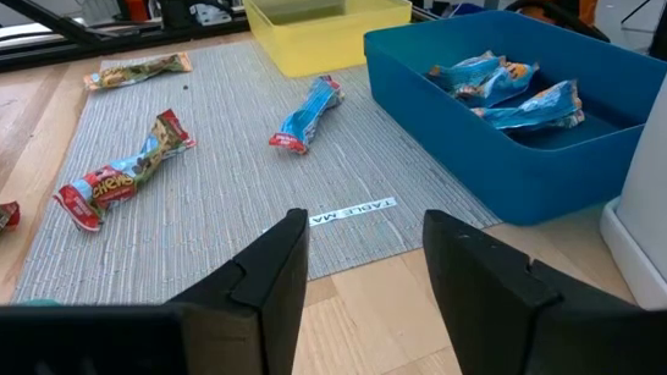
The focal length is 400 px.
The blue tray at (x=540, y=174) is located 0.170 m from the end effector's fingertips.
